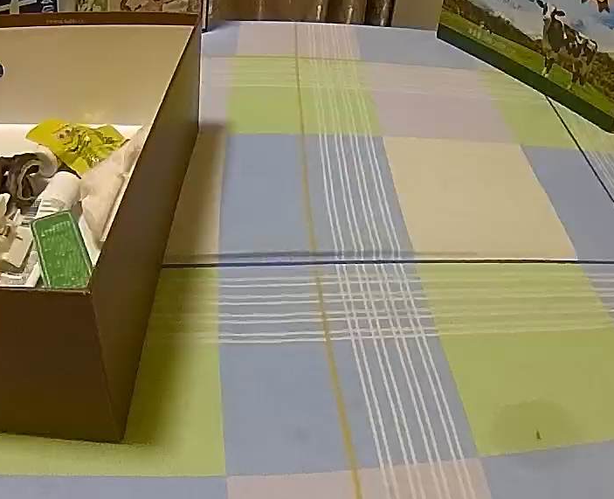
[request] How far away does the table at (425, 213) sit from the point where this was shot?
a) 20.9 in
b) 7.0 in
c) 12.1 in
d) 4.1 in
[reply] a
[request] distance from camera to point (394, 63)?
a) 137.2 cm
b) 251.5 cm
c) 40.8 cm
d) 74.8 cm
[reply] d
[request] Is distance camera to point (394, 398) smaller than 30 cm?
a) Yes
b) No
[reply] b
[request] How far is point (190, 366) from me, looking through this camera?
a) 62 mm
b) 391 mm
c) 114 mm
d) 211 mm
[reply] b
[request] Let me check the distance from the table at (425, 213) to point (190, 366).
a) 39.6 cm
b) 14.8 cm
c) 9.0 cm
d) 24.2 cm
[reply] d
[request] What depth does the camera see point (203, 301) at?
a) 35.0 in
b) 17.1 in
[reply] b
